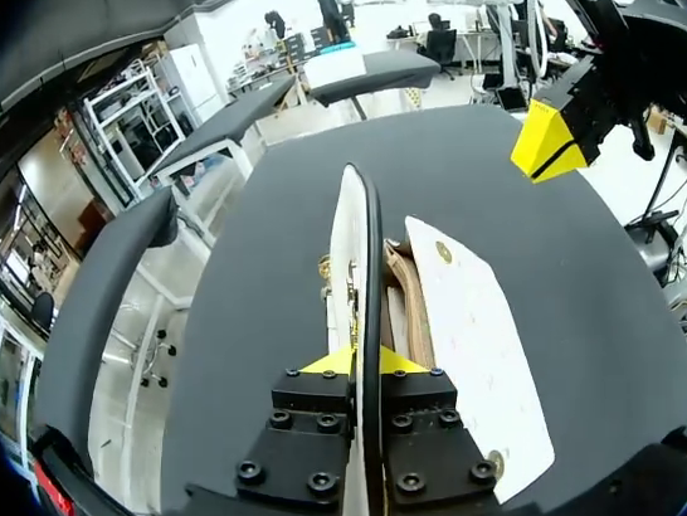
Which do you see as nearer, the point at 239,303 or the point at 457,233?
the point at 457,233

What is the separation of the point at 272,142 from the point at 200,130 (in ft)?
5.986

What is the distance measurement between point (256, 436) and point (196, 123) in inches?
181.32

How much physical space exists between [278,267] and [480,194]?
12.78 inches

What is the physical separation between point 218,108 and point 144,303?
3901 mm

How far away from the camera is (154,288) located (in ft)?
4.559

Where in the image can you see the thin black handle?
(371,243)

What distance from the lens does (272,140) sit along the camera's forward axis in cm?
342.4

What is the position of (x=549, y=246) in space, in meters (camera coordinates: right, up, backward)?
(0.262, 0.014, -0.267)

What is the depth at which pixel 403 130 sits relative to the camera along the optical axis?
57.3 centimetres

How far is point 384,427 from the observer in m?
0.068

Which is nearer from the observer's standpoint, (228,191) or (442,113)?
(442,113)

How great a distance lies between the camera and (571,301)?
213 millimetres

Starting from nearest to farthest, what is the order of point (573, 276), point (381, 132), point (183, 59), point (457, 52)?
1. point (573, 276)
2. point (381, 132)
3. point (183, 59)
4. point (457, 52)

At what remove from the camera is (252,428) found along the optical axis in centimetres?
23.8

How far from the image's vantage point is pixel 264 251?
42.2 centimetres

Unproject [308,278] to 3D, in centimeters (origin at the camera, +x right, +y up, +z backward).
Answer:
(-4.6, -2.8, -35.4)

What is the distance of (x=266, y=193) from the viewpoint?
0.555m
